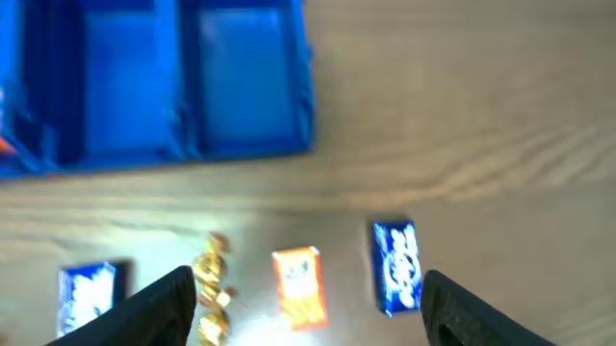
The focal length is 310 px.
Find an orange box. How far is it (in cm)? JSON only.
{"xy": [299, 286], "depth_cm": 27.3}
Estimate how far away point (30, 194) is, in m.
0.254
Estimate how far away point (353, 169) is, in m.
0.304
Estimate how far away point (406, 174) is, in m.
0.312
